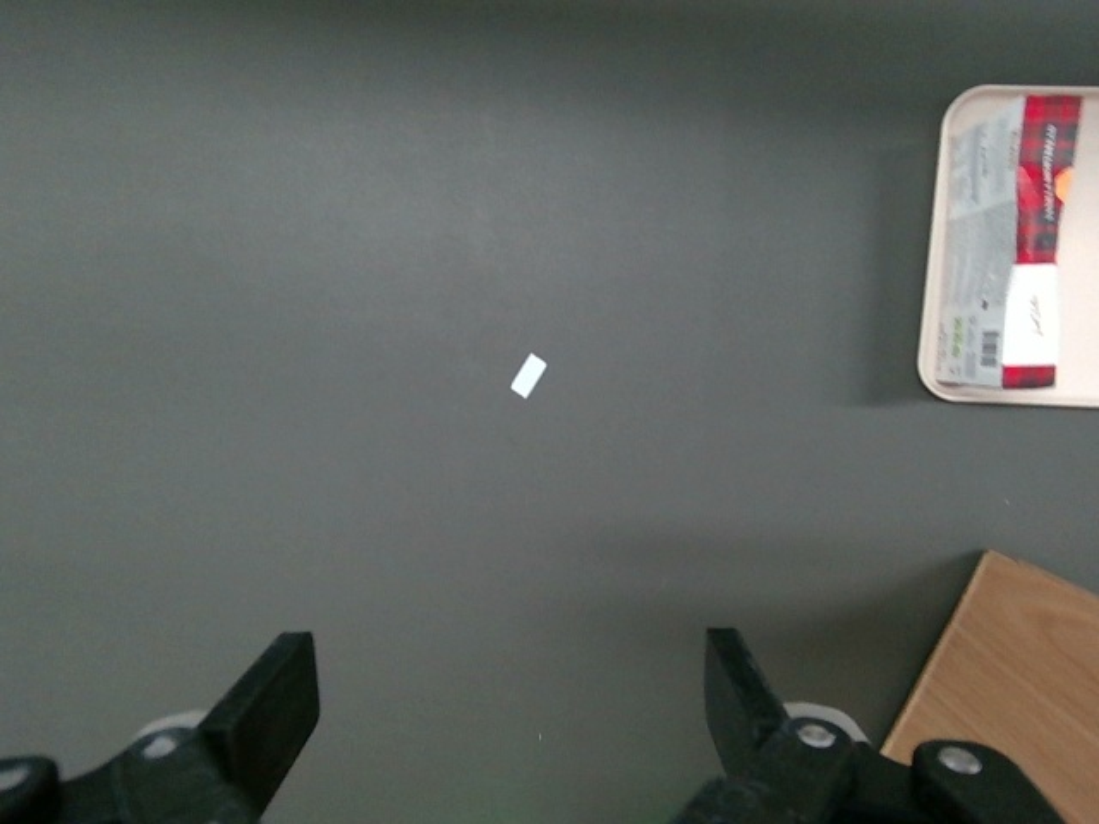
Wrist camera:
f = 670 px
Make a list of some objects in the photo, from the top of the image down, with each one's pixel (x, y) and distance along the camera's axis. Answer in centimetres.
1. red plaid food package: [1010, 174]; 48.8 cm
2. white rectangular piece: [1031, 320]; 49.4 cm
3. white rectangular piece: [533, 368]; 60.7 cm
4. wooden board: [1013, 670]; 52.5 cm

